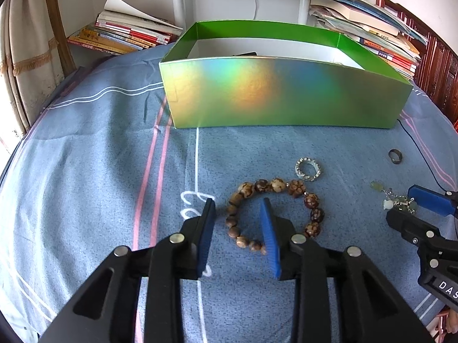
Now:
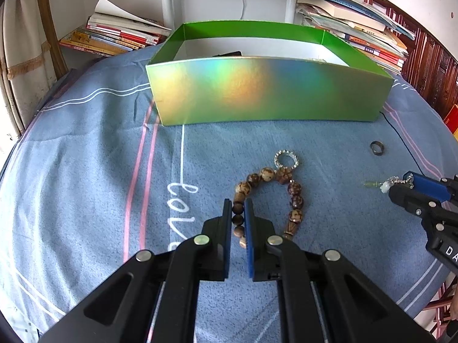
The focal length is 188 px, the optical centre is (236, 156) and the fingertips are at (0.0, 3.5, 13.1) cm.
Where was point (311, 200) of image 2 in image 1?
[333, 211]
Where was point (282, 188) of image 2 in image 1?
[295, 202]
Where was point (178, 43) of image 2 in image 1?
[191, 42]
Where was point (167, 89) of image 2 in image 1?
[181, 89]
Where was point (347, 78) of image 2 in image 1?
[363, 83]
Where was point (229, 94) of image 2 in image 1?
[246, 95]
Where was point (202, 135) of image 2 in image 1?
[218, 140]
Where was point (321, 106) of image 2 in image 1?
[339, 111]
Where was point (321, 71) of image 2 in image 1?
[338, 75]
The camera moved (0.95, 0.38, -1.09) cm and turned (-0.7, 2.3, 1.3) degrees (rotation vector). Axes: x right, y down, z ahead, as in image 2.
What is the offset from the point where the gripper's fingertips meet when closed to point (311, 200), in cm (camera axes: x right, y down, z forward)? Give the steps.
In image 1: (333, 211)
Lens distortion: too large to triangulate
Estimated depth ≈ 14.0 cm
Right of the camera ≈ 6.1 cm
Down from the camera ≈ 3.5 cm
Offset = (right, down, depth) − fingertips = (6.1, 3.5, 14.0) − (0.0, 3.5, 13.1) = (6.1, 0.0, 0.9) cm
Between the fingers? no
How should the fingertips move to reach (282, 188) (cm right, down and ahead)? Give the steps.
In image 1: (295, 202)
Lens distortion: too large to triangulate
Estimated depth ≈ 14.7 cm
Right of the camera = (x − centre x) × depth / focal length = (282 − 236) × 14.7 / 188 = 3.6 cm
Down from the camera = (y − centre y) × depth / focal length = (188 − 156) × 14.7 / 188 = 2.5 cm
Offset = (right, down, depth) − fingertips = (3.6, 2.5, 14.7) − (0.0, 3.5, 13.1) = (3.6, -1.0, 1.6) cm
Between the fingers? no
